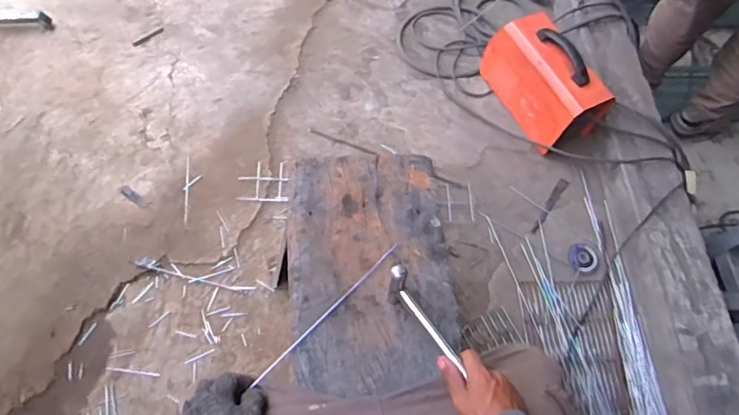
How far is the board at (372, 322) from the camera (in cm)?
82.3
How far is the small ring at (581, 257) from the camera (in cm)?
130.2
